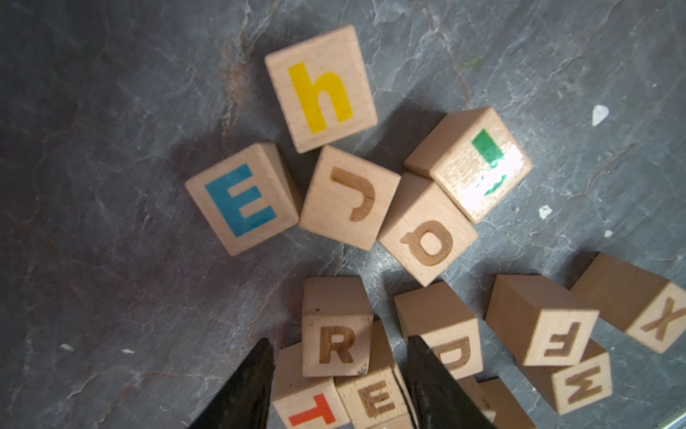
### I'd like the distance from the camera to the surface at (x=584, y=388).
Approximately 12.3 cm.

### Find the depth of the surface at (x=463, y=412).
Approximately 6.0 cm.

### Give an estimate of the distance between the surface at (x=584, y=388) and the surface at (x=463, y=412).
Approximately 11.9 cm.

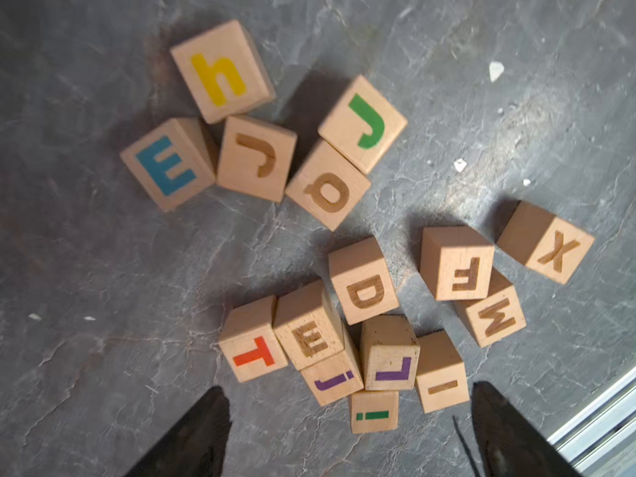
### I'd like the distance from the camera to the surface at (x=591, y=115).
Approximately 15.9 cm.

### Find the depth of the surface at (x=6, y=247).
Approximately 18.5 cm.

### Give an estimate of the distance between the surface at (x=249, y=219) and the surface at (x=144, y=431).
Approximately 16.4 cm.

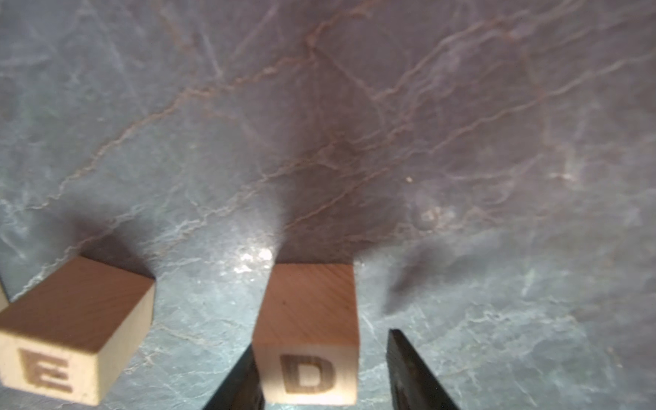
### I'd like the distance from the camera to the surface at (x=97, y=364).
Approximately 7.6 cm.

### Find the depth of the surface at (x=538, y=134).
Approximately 7.2 cm.

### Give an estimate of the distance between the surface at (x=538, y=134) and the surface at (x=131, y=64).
Approximately 11.3 cm.

